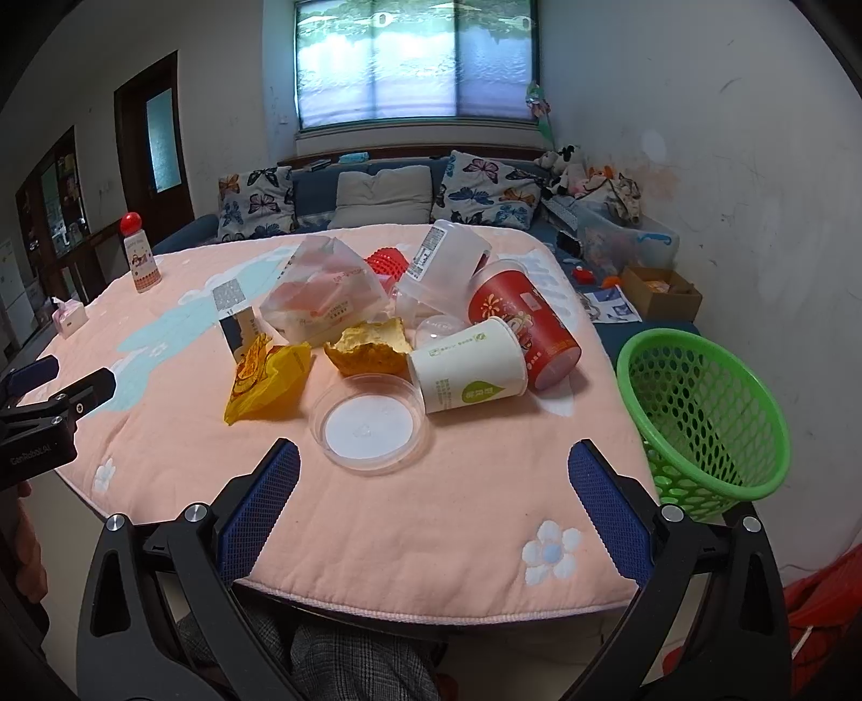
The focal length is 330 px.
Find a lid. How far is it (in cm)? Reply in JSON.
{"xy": [369, 422], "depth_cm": 27.1}
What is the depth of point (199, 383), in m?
0.312
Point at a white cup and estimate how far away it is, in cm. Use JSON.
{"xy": [474, 366], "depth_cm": 25.4}
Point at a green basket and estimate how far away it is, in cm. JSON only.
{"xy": [714, 429], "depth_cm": 36.0}
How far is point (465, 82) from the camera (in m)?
2.077
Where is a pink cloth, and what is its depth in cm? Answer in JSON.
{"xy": [483, 531], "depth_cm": 19.4}
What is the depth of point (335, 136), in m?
2.250
